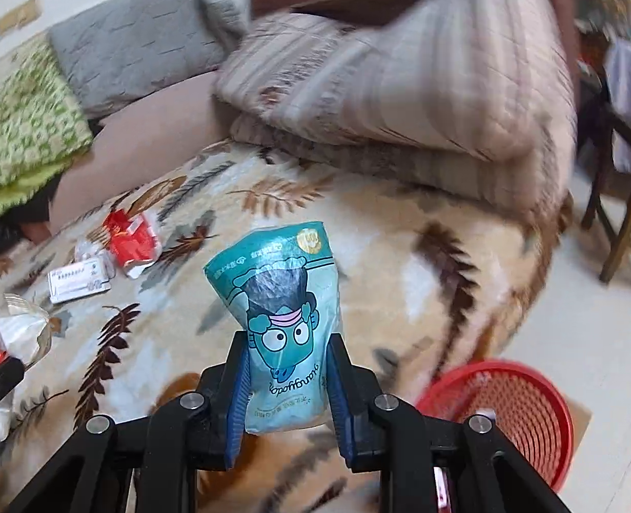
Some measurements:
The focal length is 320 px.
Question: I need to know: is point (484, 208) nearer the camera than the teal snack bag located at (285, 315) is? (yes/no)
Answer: no

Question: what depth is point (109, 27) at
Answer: 57.3 cm

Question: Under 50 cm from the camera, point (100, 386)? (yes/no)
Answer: yes

